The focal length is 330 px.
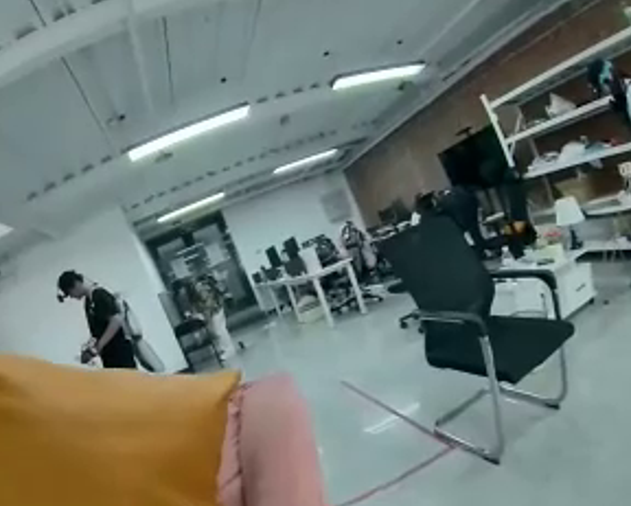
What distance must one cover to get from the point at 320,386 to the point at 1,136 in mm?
3262

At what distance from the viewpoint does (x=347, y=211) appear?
19.117ft

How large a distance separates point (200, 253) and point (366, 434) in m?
3.87

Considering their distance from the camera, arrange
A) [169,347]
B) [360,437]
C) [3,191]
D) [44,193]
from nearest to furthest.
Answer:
[360,437], [3,191], [44,193], [169,347]

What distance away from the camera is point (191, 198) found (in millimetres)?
4826

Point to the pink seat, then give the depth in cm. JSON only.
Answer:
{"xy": [279, 450], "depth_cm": 43.7}

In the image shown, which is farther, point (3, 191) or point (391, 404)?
point (3, 191)

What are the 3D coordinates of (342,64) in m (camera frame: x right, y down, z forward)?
(0.403, -2.141, 3.905)

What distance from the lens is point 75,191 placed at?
307.0 centimetres

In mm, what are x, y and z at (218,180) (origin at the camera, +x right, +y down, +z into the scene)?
(-1403, -1131, 4994)

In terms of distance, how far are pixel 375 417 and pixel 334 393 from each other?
555 mm

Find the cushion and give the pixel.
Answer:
[73,445]

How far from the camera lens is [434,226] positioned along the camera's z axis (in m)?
1.72

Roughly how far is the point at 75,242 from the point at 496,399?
186.35 inches

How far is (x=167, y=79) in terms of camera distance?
2642 mm

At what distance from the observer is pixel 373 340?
10.734 ft

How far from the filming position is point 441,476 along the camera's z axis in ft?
4.08

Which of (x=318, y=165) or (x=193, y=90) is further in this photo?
(x=318, y=165)

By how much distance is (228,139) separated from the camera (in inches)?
170.72
